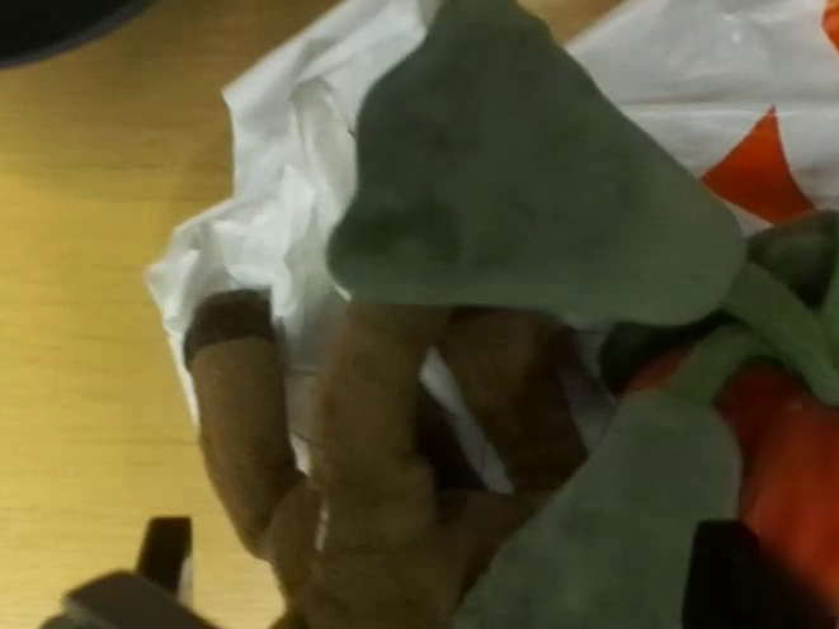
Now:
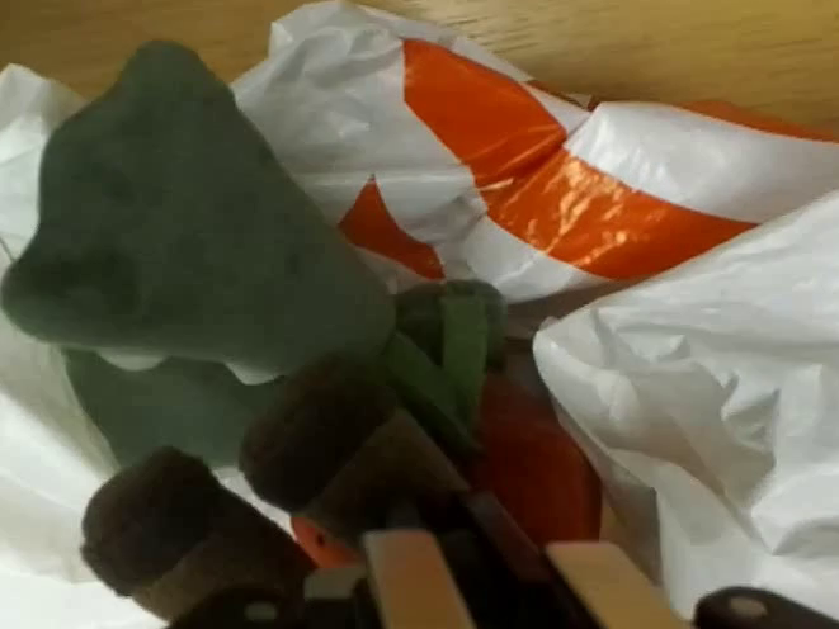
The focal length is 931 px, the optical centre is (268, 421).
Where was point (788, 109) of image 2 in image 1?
out of view
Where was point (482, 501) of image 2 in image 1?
on the gripper
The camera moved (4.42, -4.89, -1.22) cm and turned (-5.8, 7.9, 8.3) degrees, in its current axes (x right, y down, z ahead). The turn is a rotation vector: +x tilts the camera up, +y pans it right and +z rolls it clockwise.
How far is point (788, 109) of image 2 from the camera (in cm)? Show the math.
Same point in image 1: out of view, so can't triangulate
Estimated depth ≈ 26.7 cm
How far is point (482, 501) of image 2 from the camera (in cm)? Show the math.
Same point in image 1: it moves with the camera, so can't triangulate
Estimated depth ≈ 15.8 cm
